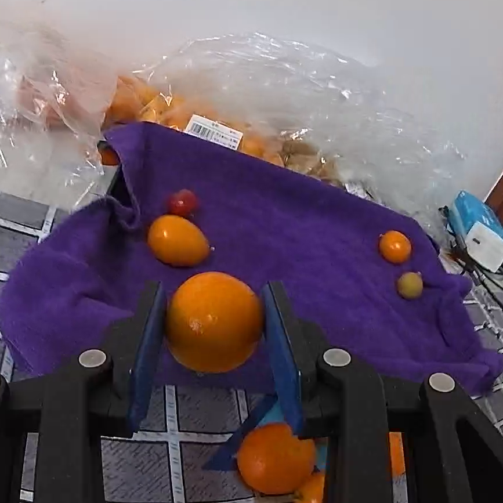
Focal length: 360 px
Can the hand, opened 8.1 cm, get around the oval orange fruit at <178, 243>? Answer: Yes.
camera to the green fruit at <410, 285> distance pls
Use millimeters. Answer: Roughly 291 mm from the viewpoint.
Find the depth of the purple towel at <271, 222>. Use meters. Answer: About 0.318 m from the camera.
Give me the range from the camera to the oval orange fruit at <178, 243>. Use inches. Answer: Around 8.7 in.
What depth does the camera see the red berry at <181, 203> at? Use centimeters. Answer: I'd say 26.6 cm.
